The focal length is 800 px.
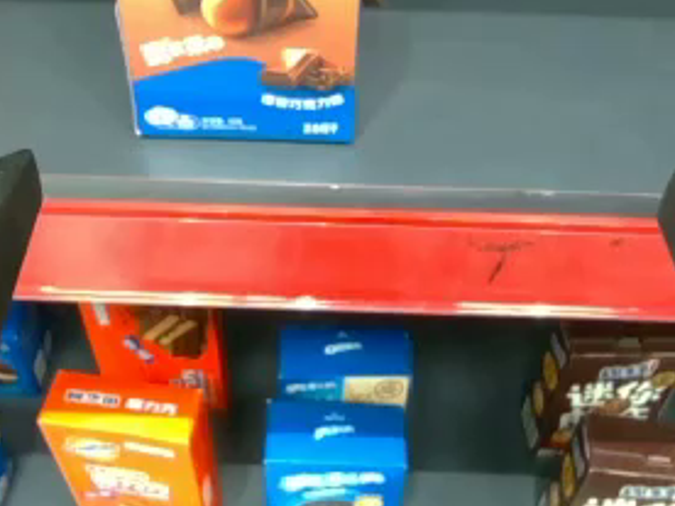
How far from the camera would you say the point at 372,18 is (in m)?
0.35

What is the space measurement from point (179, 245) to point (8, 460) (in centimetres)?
39.9

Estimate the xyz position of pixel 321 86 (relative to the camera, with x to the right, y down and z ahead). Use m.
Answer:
(-0.006, -0.057, 0.271)

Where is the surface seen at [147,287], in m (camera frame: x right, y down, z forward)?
(-0.070, 0.012, 0.287)

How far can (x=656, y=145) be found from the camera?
0.31 meters

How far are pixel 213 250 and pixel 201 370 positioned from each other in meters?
0.33

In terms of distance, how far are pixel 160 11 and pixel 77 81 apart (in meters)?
0.08

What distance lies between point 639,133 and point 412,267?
10.4cm

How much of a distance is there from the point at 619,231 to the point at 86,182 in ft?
0.61

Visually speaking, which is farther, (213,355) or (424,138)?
(213,355)

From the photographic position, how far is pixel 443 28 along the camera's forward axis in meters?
0.35

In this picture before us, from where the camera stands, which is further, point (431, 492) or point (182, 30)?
point (431, 492)

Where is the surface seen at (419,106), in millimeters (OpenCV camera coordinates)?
(31, -57, 312)

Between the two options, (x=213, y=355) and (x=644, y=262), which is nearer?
(x=644, y=262)

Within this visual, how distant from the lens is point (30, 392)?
63.4 centimetres

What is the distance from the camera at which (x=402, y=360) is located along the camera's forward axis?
53.0cm

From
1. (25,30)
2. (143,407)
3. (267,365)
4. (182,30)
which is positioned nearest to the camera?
(182,30)

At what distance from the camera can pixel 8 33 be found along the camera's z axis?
0.33m

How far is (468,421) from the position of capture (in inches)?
24.72

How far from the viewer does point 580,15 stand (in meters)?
0.36

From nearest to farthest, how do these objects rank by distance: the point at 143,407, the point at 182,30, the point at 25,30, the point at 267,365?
the point at 182,30
the point at 25,30
the point at 143,407
the point at 267,365

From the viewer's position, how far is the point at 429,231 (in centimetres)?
27.8

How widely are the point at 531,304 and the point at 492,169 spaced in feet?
0.17
